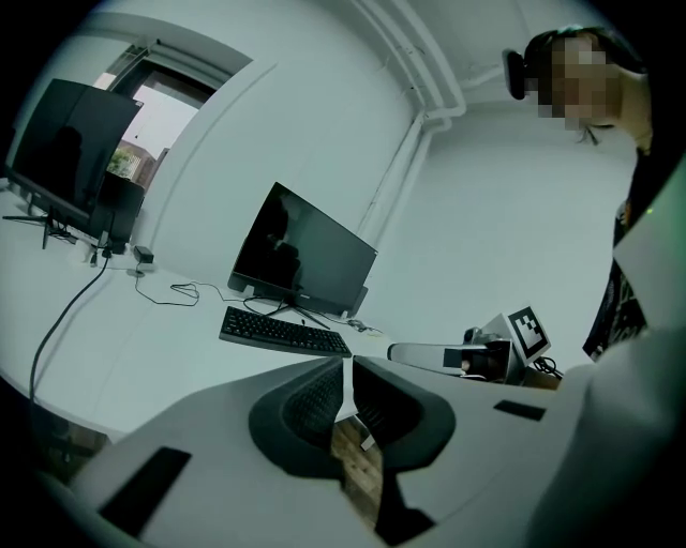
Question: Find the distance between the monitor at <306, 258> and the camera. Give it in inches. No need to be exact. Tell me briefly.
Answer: Somewhere near 26 in.

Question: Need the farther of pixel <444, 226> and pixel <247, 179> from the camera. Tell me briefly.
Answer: Farther: pixel <444, 226>

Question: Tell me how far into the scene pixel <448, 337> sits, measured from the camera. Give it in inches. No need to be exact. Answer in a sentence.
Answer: The camera is 34 in from pixel <448, 337>.

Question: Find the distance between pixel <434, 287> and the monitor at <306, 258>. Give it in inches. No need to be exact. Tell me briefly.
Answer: About 33 in apart.

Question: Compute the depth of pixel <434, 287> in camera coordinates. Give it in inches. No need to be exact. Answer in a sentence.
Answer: The depth is 40 in.

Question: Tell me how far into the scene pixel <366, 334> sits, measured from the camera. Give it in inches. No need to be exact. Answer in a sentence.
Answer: Pixel <366, 334> sits about 37 in away.

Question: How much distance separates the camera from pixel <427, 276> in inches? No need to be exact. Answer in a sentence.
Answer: It's 42 in away.

